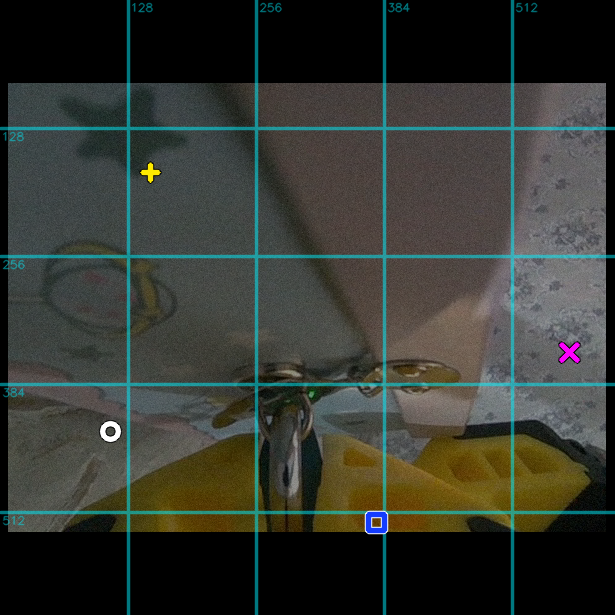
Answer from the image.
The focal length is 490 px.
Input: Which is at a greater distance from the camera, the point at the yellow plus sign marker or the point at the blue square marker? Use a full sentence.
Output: Depth comparison of the point at the yellow plus sign marker and the point at the blue square marker: the farther is the point at the blue square marker.
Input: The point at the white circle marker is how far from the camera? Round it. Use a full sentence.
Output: In camera coordinates, the point at the white circle marker has a depth of 14 centimetres.
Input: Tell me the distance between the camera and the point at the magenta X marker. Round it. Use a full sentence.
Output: The point at the magenta X marker is at a depth of 59 centimetres.
